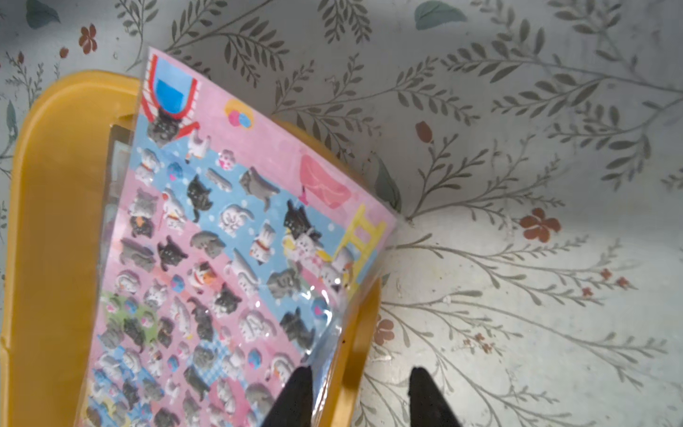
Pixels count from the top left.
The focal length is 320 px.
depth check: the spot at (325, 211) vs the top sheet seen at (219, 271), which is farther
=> top sheet seen at (219, 271)
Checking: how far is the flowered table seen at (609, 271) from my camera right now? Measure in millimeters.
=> 126
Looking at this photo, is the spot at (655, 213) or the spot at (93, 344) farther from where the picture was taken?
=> spot at (93, 344)
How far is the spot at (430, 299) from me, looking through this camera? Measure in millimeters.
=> 155
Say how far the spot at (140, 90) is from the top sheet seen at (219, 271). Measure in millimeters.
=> 65
